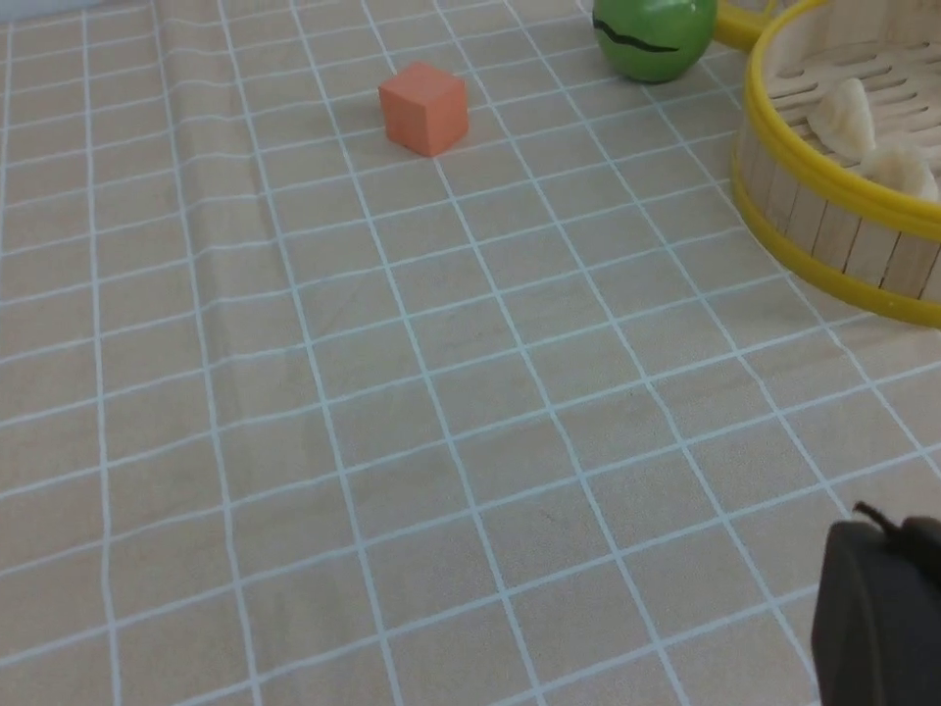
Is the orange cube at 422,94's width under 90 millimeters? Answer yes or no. Yes
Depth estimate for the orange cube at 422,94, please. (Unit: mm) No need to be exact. 498
